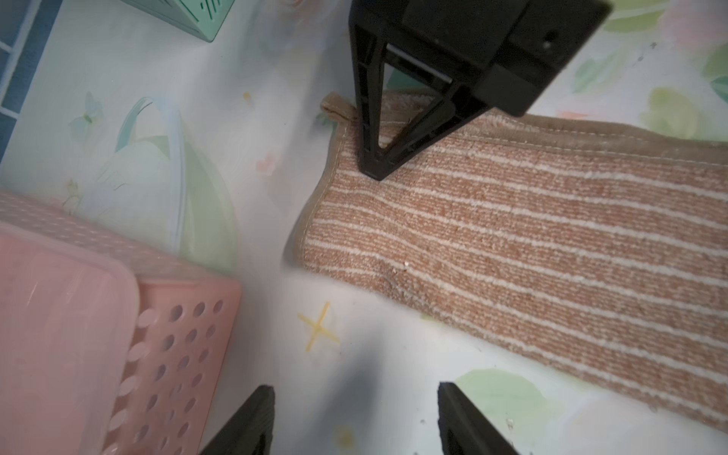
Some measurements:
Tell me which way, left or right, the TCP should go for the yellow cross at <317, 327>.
Left.
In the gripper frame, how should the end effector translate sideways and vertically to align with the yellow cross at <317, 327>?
0.027 m left and 0.035 m down.
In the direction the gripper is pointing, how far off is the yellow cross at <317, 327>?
0.059 m.
